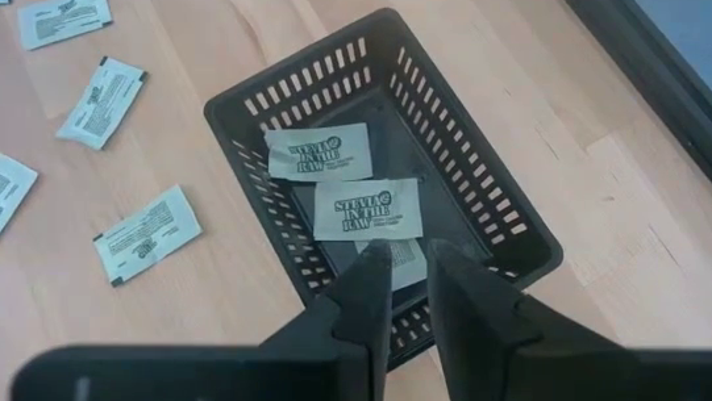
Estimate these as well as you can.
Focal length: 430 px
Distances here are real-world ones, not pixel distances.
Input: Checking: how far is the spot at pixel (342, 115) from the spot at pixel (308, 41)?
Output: 5.9 cm.
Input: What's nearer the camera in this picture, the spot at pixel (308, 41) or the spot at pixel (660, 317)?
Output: The spot at pixel (660, 317).
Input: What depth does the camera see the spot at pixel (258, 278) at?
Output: 25.0 cm.
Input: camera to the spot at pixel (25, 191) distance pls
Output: 26.7 cm.
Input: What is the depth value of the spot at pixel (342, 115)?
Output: 26.5 cm.
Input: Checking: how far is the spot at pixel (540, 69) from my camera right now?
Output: 26.8 cm.
